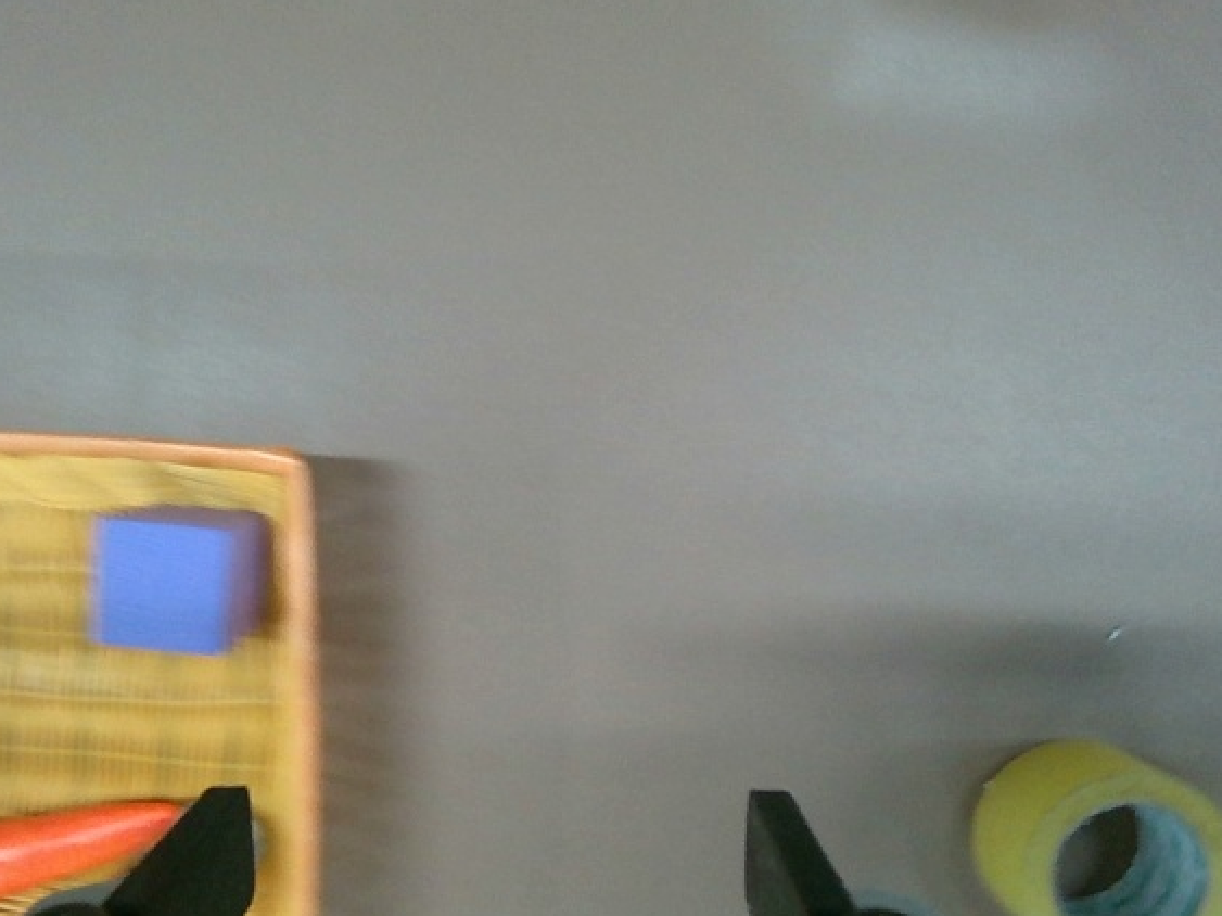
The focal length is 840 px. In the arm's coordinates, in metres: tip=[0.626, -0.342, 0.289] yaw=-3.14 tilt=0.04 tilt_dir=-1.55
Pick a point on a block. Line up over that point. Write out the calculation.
Block: pixel (181, 576)
Going straight down, the gripper lands at: (534, 609)
Error right in the image ≈ -0.161 m
Error up in the image ≈ 0.028 m
Image right, in the arm's axes = (cos(yaw), sin(yaw)) = (cos(-3.14), sin(-3.14)) = (-1.000, -0.002)
Image up, in the arm's axes = (-sin(yaw), cos(yaw)) = (0.002, -1.000)
Move = error right × image right + error up × image up = -0.161 × (-1.000, -0.002) + 0.028 × (0.002, -1.000) = (0.161, -0.028) m
Target = tip + move = (0.626, -0.342) + (0.161, -0.028) = (0.787, -0.370) m
Length of the move = √(0.161² + (-0.028)²) = 0.163 m
Lined up already (within 0.02 m)? 0.163 ≥ 0.02, so no
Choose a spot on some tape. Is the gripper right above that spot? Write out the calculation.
Tape: pixel (1164, 914)
Going straight down, the gripper lands at: (534, 609)
Error right in the image ≈ 0.317 m
Error up in the image ≈ -0.156 m
Image right, in the arm's axes = (cos(yaw), sin(yaw)) = (cos(-3.14), sin(-3.14)) = (-1.000, -0.002)
Image up, in the arm's axes = (-sin(yaw), cos(yaw)) = (0.002, -1.000)
Move = error right × image right + error up × image up = 0.317 × (-1.000, -0.002) + (-0.156) × (0.002, -1.000) = (-0.317, 0.155) m
Target = tip + move = (0.626, -0.342) + (-0.317, 0.155) = (0.309, -0.187) m
Length of the move = √((-0.317)² + 0.155²) = 0.353 m
Lined up (within 0.02 m)? 0.353 ≥ 0.02, so no
